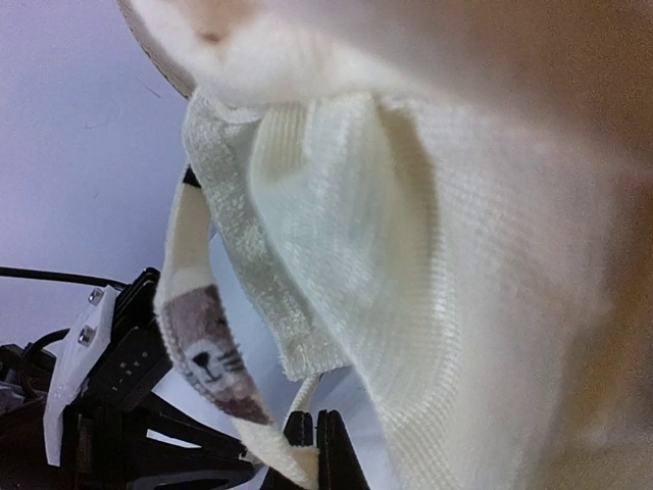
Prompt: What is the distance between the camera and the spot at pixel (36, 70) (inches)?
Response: Approximately 12.3 in

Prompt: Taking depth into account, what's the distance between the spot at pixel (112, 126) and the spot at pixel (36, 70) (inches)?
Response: Approximately 5.6 in

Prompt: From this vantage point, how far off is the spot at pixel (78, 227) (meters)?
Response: Approximately 0.404 m

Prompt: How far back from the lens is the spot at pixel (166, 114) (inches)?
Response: Approximately 16.1 in

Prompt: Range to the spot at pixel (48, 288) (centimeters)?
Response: Approximately 40.6 cm

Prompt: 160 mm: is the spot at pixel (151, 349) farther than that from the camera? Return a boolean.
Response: False

